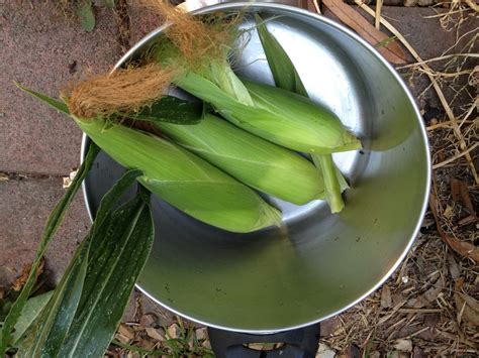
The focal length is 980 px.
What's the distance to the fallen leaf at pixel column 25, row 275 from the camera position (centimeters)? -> 92.4 cm
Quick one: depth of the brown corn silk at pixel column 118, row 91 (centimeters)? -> 70.0 cm
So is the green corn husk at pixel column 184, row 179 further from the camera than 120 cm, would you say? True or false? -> false
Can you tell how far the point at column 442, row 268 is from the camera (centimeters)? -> 92.6 cm
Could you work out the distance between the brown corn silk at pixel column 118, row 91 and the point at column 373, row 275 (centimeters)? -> 24.2 cm
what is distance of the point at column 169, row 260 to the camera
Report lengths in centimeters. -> 78.8 cm
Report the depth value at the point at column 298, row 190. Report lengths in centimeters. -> 79.5 cm
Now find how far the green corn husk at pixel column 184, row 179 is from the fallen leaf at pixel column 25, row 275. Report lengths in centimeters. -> 25.9 cm
